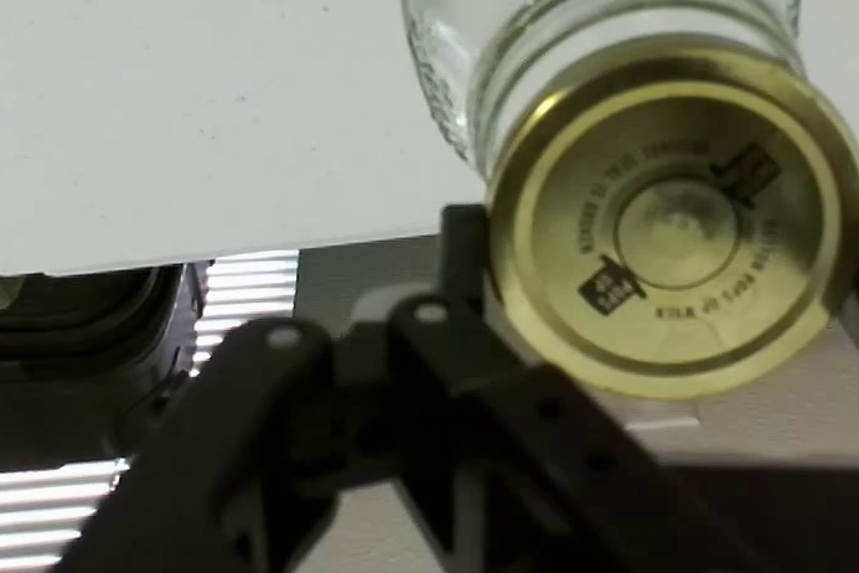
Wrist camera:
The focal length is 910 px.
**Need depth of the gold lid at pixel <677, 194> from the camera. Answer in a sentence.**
The depth of the gold lid at pixel <677, 194> is 6.1 inches.

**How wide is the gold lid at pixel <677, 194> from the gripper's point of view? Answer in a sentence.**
A gripper closing on the gold lid at pixel <677, 194> needs an opening of about 2.5 inches.

